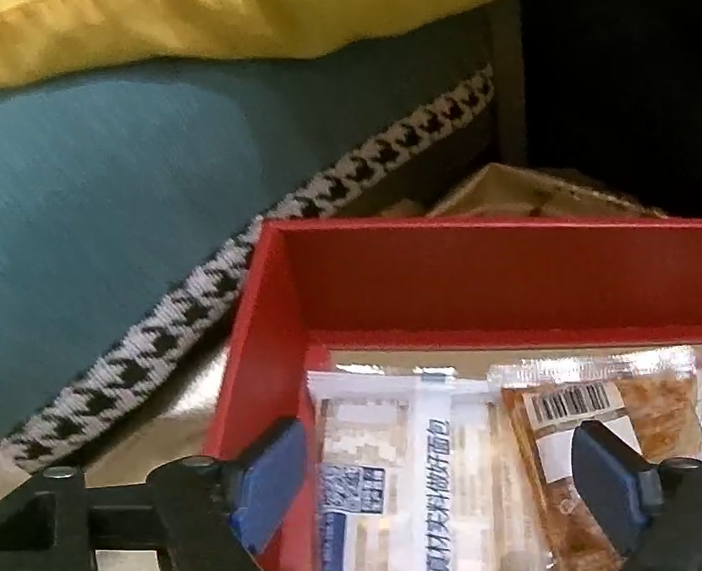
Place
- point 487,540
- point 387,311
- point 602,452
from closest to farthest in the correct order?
point 602,452, point 487,540, point 387,311

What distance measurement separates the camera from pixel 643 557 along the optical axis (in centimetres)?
6.9

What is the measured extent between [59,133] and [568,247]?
20.3 cm

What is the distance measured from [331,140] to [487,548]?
0.181 metres

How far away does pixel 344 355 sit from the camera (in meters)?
0.282

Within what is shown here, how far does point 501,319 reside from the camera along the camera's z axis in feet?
0.892

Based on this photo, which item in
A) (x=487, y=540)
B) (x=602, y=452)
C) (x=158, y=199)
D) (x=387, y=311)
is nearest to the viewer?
(x=602, y=452)

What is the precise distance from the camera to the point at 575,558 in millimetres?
183

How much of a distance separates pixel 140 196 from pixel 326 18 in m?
0.095

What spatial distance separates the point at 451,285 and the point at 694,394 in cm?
11.0

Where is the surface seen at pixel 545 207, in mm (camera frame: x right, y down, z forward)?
(107, -43, 335)

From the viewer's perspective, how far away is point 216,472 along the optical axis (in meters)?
0.103

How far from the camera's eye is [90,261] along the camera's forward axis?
0.724 ft

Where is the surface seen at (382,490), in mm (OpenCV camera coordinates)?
(10, 73, 217)

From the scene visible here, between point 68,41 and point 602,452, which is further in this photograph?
point 68,41

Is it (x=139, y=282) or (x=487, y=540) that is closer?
(x=487, y=540)

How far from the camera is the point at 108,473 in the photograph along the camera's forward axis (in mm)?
257

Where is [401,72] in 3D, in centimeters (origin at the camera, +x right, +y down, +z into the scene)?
(2.2, -10.2, 29.0)

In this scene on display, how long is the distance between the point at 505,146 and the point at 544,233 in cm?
16.8

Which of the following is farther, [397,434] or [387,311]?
[387,311]

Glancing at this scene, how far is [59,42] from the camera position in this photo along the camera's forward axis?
0.212m

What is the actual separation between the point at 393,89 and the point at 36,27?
0.543 ft

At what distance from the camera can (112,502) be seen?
3.57 inches
